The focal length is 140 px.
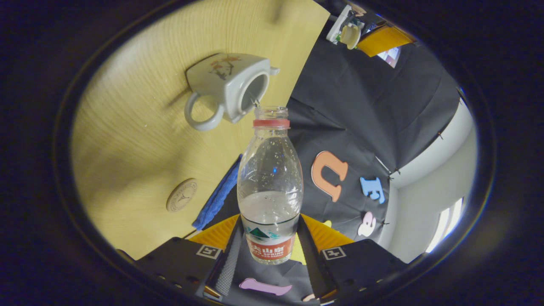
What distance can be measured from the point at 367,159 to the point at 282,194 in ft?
4.388

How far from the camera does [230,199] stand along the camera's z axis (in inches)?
23.03

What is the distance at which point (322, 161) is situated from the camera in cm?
84.7

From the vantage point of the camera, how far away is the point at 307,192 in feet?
2.339

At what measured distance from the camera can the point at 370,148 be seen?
1128mm

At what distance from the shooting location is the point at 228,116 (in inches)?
4.43

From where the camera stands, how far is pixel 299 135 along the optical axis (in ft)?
2.923

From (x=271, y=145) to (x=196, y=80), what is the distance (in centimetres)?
9.5

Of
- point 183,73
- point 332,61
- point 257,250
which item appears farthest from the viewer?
point 332,61

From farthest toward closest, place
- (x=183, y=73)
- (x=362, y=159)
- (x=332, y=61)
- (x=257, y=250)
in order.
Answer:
(x=362, y=159), (x=332, y=61), (x=257, y=250), (x=183, y=73)

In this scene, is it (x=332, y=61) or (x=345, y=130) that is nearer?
(x=332, y=61)

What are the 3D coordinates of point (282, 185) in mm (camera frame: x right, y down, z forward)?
(7, 25, 101)

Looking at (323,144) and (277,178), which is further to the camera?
(323,144)

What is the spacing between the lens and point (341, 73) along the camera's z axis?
2.502ft

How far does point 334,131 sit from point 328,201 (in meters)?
0.634

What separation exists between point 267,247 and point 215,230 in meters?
0.056

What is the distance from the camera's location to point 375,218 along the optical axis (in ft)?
2.762

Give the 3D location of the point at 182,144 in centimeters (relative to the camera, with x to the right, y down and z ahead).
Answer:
(-13.7, -2.0, 17.4)

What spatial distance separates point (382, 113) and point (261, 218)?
1.306 meters

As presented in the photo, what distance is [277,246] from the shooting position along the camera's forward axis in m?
0.110

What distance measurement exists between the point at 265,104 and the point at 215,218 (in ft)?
1.956

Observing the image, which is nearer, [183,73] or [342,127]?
[183,73]

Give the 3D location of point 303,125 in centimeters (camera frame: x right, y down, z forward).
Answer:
(22.4, -25.7, 96.7)
